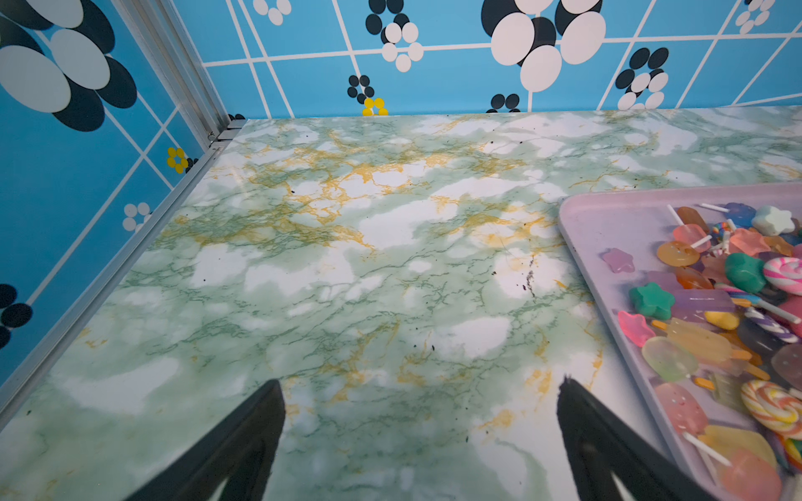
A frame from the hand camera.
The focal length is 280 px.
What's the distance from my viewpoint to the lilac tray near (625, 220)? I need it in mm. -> 249
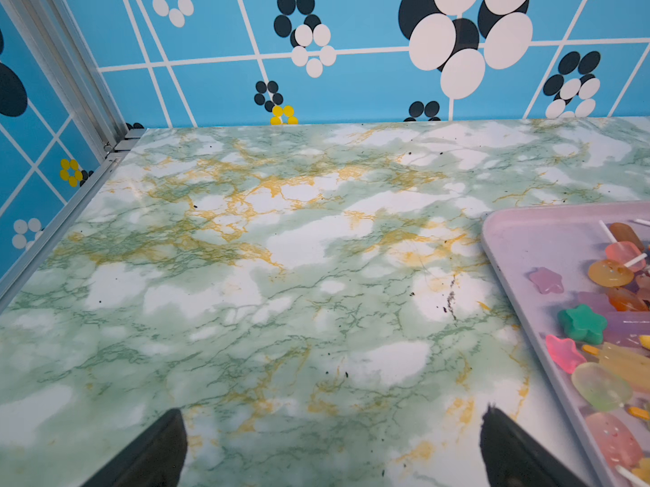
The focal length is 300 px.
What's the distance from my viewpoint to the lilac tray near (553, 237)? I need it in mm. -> 249
